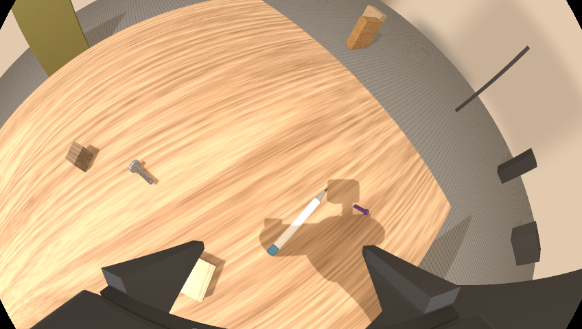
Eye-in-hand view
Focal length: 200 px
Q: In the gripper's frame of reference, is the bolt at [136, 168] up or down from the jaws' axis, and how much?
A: Offset is 3.8 centimeters up.
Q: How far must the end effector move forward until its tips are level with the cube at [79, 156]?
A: About 5.9 centimeters along the axis.
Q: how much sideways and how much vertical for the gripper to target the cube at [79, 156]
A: The offset is 31.2 centimeters left and 5.8 centimeters up.
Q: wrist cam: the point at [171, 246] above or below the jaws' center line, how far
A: You need 5.8 centimeters down.
